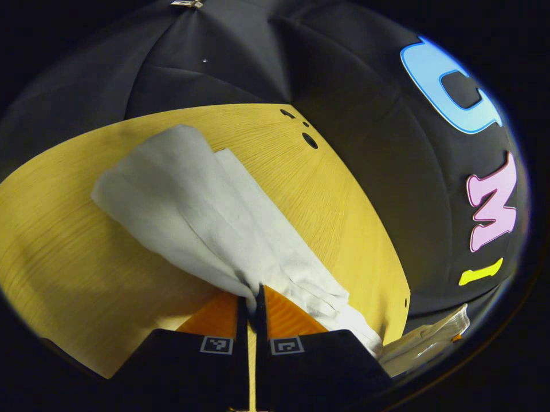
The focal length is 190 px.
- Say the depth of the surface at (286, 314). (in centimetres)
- Approx. 8.6 cm.
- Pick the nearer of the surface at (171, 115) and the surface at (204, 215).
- The surface at (204, 215).
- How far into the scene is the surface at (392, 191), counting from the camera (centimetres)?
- Approx. 47.7 cm.
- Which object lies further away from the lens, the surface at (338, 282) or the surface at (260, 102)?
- The surface at (260, 102).
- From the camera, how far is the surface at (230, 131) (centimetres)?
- Approx. 22.3 cm.
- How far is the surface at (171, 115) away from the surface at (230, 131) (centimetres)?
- Approx. 8.5 cm.
